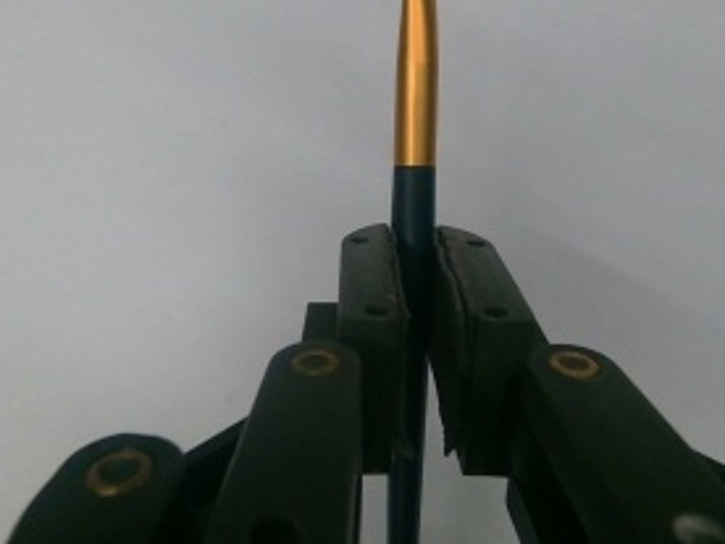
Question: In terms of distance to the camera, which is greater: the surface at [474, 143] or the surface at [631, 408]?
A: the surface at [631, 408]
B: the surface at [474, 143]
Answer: B

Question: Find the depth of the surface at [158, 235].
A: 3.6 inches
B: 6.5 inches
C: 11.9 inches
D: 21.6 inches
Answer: B

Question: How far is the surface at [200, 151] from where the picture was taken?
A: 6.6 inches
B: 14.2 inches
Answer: A

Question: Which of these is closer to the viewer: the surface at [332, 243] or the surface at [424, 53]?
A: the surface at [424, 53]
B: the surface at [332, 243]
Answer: A

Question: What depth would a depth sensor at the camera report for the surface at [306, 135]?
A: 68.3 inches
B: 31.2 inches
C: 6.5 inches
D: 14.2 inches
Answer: C

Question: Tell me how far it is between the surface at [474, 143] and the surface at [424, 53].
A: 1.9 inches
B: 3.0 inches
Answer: B

